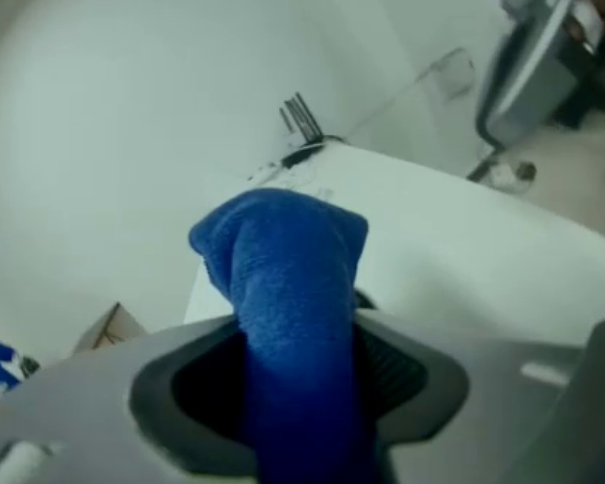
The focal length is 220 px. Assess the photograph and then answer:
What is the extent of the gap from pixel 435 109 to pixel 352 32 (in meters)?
0.536

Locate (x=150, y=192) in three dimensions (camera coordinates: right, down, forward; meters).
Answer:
(-0.711, -0.212, 0.872)

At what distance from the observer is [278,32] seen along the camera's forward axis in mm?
649

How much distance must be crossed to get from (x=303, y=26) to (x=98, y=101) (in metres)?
0.962

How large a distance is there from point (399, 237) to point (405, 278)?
0.226 ft

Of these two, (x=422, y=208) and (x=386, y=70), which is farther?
(x=386, y=70)

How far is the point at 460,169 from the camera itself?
1.059 metres

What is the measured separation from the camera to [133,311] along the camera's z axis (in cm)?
113.8

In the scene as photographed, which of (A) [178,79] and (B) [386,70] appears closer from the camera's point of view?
(A) [178,79]

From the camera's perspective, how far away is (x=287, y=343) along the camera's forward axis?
0.266ft

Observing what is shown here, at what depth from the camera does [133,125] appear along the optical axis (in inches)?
27.77

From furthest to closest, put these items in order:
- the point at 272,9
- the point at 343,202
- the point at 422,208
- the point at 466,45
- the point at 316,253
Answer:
the point at 466,45 > the point at 272,9 > the point at 343,202 > the point at 422,208 > the point at 316,253

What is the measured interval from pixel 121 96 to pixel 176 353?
3.662 feet

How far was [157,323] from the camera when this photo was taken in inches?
48.32

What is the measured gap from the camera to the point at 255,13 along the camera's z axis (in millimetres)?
582

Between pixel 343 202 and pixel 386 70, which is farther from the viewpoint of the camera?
pixel 386 70

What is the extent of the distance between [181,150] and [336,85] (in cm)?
75.5

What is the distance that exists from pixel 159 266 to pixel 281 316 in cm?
123.8

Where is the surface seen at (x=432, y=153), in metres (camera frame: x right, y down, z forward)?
(0.684, -0.437, 0.993)

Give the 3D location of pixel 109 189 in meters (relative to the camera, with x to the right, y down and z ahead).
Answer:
(-0.918, -0.218, 0.807)

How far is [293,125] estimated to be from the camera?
88.4 cm

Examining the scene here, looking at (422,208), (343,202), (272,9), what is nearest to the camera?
(422,208)

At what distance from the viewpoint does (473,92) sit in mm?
829
